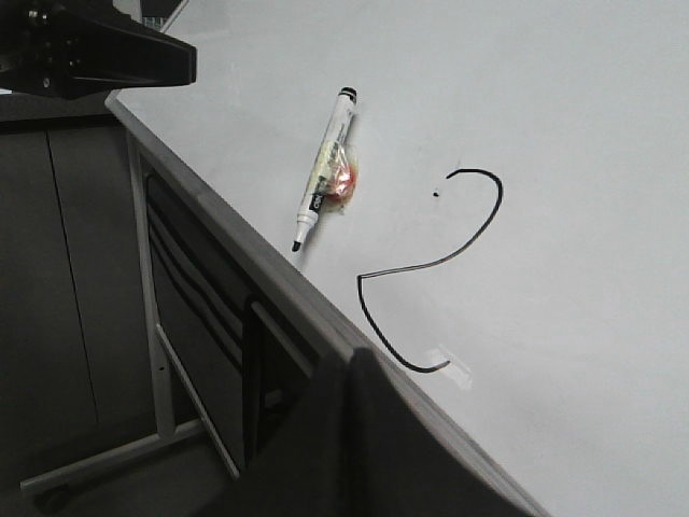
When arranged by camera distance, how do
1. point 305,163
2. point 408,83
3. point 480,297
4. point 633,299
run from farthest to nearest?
point 305,163 > point 408,83 > point 480,297 > point 633,299

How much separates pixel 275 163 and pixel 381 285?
187mm

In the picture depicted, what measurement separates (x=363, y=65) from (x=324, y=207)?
0.457ft

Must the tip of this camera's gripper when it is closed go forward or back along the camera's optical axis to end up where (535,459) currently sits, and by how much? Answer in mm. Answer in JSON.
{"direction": "forward", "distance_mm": 117}

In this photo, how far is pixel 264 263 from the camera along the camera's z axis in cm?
40.8

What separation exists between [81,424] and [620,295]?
1201 mm

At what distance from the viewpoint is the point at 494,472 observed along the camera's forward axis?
0.242 m

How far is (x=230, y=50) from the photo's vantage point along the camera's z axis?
626mm

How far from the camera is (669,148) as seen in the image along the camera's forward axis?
261 millimetres

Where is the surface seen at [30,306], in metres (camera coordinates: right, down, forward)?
(-0.578, 0.107, 0.966)

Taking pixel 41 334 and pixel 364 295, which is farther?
pixel 41 334

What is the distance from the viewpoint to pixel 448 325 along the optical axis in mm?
289

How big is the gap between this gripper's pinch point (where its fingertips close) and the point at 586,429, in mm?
157

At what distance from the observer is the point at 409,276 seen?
320 mm

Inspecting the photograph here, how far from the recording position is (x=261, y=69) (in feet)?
1.833

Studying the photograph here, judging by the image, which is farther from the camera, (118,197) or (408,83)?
(118,197)

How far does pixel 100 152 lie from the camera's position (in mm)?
898

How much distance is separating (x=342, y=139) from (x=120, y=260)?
751 mm

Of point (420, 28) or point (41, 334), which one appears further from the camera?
point (41, 334)

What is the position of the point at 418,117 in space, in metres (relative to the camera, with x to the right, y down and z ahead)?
(0.050, -0.093, 0.378)

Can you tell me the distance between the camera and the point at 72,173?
0.891m

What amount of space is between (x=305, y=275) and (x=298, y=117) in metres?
0.168

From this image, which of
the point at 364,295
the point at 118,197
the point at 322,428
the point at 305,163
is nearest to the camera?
the point at 322,428

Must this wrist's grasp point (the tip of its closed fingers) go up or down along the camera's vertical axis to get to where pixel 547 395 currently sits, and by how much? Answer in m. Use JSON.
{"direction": "down", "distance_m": 0.036}

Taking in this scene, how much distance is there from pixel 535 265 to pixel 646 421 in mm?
88

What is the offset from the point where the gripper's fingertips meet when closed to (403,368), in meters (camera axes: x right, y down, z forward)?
(0.030, 0.036, 0.176)

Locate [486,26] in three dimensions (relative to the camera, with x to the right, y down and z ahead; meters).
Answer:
(0.098, -0.157, 0.378)
